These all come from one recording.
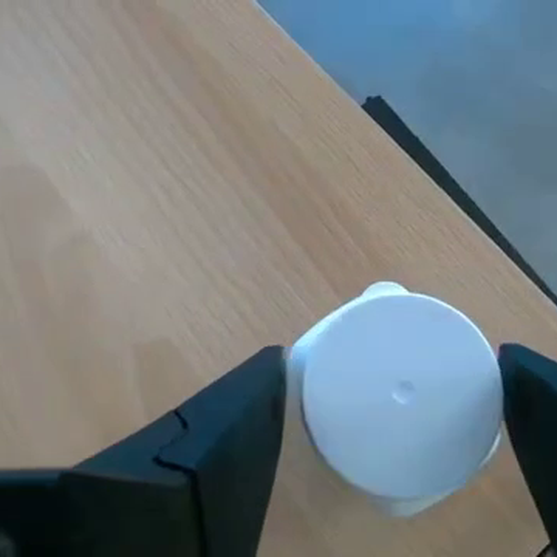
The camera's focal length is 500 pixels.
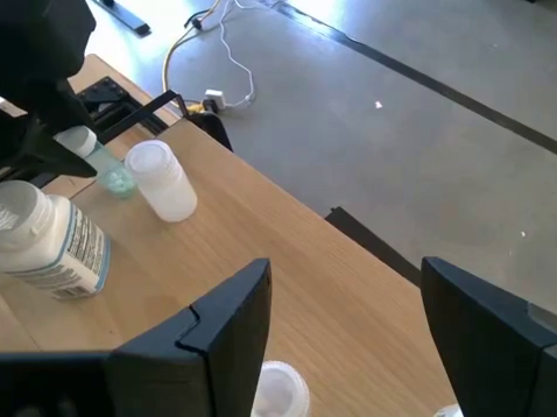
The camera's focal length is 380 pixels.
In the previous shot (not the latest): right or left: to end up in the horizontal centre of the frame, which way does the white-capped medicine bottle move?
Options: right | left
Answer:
left
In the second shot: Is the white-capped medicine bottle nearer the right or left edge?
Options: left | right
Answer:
left
